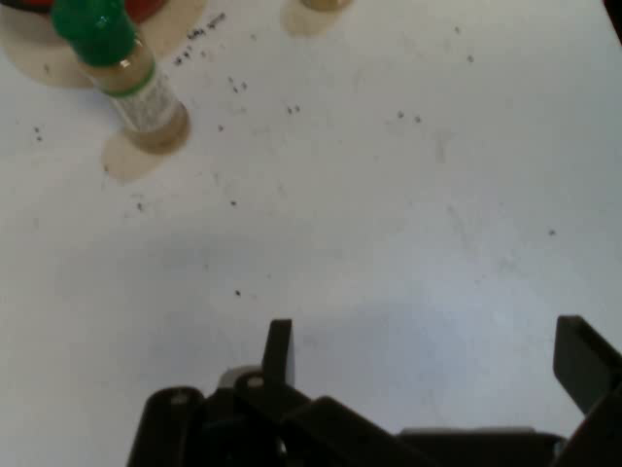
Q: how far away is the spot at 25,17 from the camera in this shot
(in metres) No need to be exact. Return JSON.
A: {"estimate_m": 0.43}
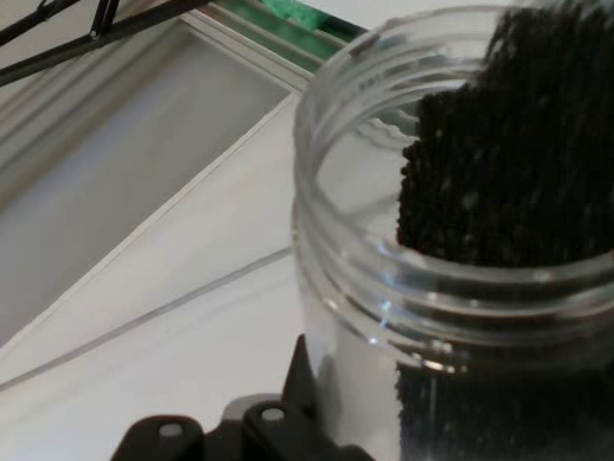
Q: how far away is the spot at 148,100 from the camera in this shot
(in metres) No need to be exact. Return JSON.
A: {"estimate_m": 1.13}
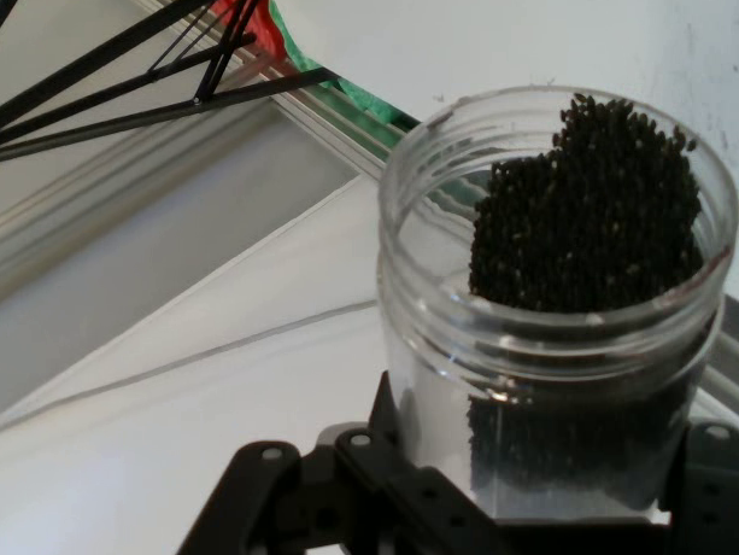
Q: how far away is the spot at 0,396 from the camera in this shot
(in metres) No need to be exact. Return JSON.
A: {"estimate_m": 0.89}
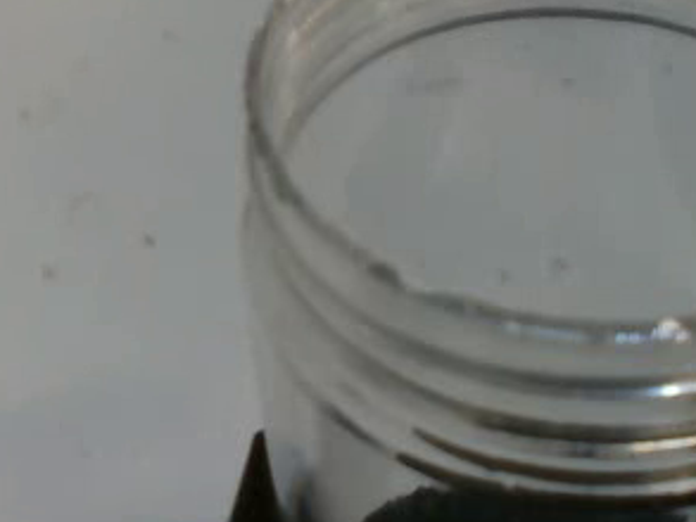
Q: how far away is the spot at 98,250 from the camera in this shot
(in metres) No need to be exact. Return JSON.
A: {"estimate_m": 0.49}
